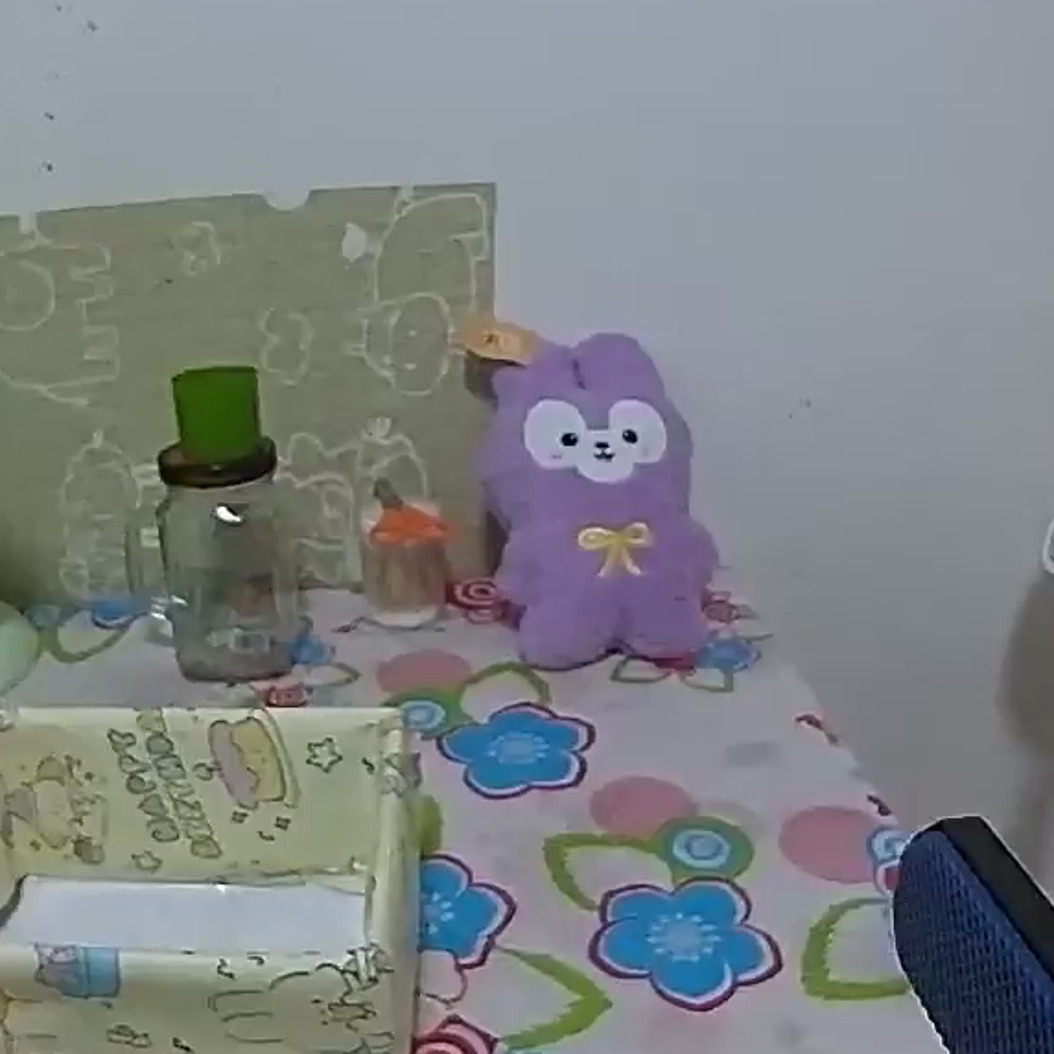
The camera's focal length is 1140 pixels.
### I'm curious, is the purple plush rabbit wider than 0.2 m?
nope

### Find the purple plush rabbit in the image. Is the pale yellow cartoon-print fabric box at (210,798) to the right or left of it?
left

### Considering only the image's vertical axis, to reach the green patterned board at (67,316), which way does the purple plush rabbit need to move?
up

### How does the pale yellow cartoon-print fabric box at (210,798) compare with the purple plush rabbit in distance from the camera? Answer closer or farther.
closer

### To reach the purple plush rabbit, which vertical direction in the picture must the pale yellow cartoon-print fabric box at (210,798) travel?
up

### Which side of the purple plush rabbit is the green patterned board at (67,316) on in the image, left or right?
left

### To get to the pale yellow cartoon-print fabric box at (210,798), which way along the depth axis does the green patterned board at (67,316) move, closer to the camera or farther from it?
closer

